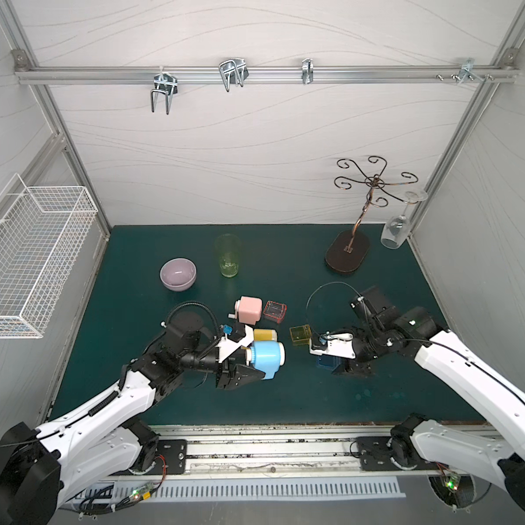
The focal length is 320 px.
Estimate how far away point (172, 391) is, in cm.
61.2
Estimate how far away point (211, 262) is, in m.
1.06
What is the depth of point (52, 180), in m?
0.92
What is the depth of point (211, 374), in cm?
70.8
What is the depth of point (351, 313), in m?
0.65
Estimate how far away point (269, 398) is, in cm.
84.6
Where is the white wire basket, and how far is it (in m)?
(29, 244), 0.756 m
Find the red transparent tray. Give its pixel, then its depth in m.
(276, 313), 0.995 m
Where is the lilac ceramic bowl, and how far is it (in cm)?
(179, 274), 104.7 cm
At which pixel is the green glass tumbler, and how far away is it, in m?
(227, 244), 1.009 m
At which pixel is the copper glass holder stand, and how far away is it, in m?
(349, 249), 1.144 m
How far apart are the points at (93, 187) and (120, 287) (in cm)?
36.7
